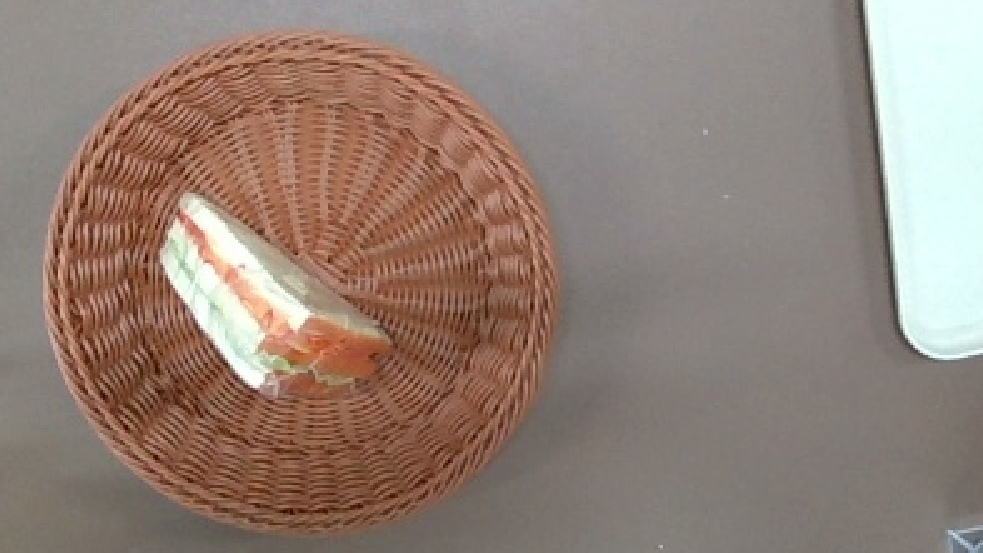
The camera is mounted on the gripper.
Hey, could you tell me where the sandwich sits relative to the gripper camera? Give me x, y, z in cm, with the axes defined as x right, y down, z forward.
[-9.5, 0.3, 49.7]

